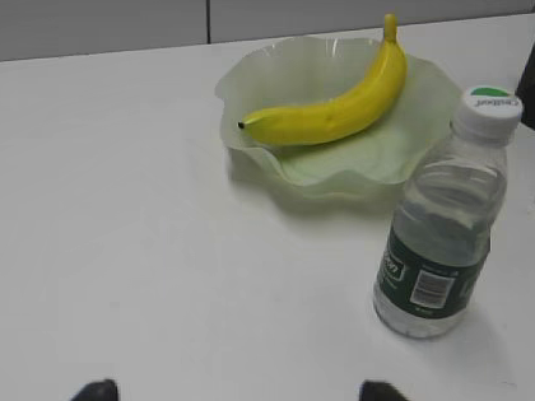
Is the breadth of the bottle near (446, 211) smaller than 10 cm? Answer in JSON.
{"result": true}
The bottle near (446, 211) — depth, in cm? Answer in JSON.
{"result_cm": 35.0}
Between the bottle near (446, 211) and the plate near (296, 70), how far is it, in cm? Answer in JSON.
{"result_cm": 30.1}
